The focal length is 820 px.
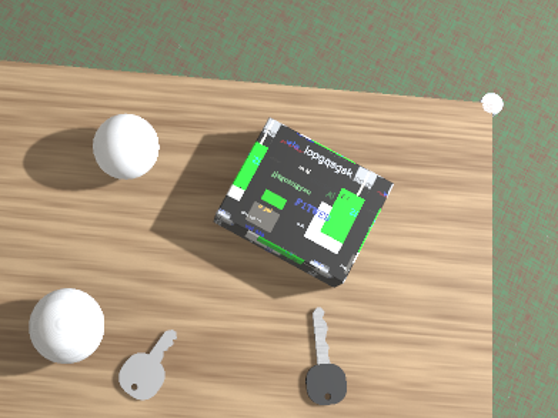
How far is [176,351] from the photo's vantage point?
49.0 cm

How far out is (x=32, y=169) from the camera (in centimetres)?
49.9

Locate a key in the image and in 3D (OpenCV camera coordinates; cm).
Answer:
(146, 370), at (-7.9, 9.6, 48.3)

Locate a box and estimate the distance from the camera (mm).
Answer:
[303,203], 487 mm

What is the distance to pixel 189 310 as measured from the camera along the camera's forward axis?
1.626 ft

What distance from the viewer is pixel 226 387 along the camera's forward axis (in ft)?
1.608

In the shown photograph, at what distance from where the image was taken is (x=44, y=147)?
50.3 centimetres

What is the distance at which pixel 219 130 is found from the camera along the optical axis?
0.520 meters

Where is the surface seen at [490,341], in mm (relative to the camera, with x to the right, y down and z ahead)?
(128, 81, 516)

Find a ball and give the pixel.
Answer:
[126, 146]

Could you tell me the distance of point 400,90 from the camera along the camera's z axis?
106.0cm

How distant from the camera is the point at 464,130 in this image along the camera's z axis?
0.541 meters
